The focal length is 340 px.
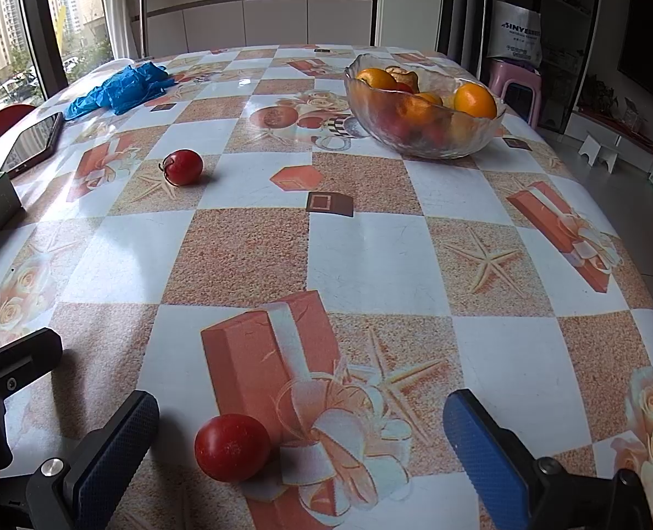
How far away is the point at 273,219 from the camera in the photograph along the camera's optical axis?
17.5cm

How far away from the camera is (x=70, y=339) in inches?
4.67

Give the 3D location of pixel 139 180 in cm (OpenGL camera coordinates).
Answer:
(-12.8, 6.2, -20.4)

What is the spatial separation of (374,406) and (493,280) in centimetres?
9.1

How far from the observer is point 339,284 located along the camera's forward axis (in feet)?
0.487

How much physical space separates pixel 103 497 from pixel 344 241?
0.146 m

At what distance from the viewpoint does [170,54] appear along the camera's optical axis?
51.17 inches

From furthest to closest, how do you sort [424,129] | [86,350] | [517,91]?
[517,91]
[424,129]
[86,350]

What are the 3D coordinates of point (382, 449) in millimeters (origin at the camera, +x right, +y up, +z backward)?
(20, -61, -101)

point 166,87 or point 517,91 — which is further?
point 517,91

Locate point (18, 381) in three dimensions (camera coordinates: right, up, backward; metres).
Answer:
(-0.116, -0.041, -0.082)

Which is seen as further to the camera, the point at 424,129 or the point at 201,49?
the point at 201,49

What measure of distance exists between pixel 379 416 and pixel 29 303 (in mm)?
184

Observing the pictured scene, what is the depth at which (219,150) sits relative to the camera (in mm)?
229

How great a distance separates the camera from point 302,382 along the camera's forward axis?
4.58 inches

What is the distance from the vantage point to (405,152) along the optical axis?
0.229m

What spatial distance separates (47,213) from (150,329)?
0.510 ft

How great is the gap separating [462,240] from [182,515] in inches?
7.05

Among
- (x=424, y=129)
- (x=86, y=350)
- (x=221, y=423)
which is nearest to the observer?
(x=221, y=423)

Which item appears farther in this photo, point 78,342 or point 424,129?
point 424,129

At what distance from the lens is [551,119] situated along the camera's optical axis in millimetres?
1691

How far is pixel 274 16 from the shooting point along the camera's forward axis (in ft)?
4.021

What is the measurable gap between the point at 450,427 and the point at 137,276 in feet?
0.493
